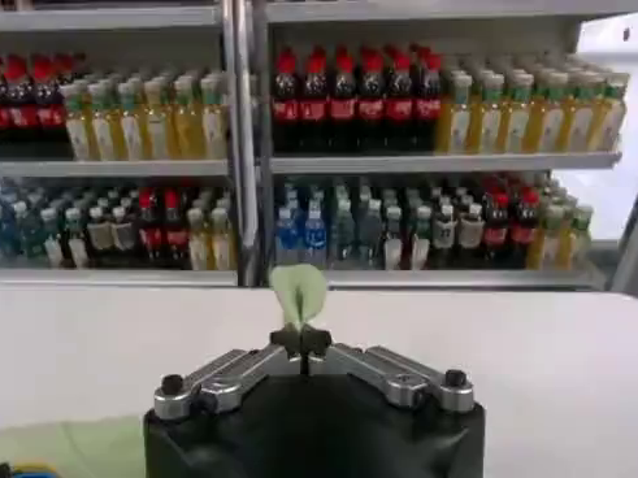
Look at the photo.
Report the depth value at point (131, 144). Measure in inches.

43.4 inches

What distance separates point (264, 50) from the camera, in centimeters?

98.9 centimeters

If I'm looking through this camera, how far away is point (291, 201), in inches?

48.6 inches

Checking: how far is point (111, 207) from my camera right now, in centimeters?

122.6 centimeters

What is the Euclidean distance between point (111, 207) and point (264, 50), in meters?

0.638 meters

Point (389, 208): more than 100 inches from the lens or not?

No

